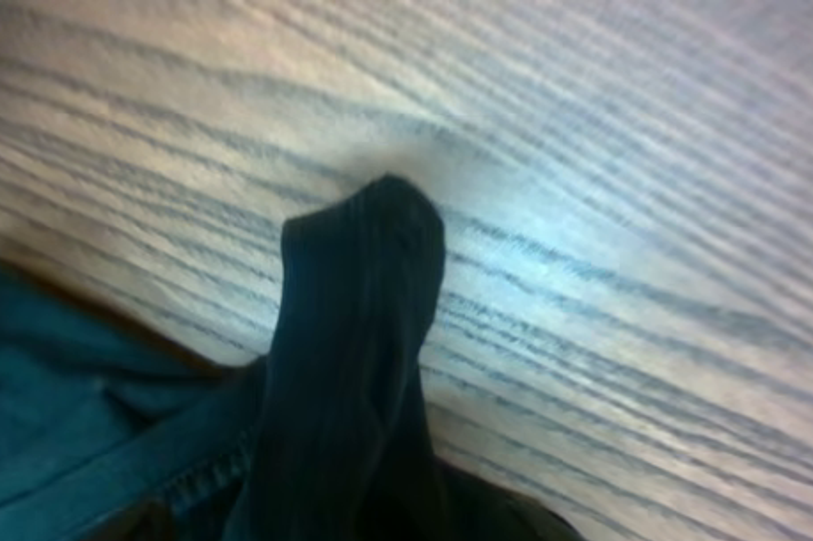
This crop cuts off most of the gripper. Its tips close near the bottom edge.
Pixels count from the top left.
Distance from the claw tips to the dark fabric located at (341, 533) is estimated at 2 inches.
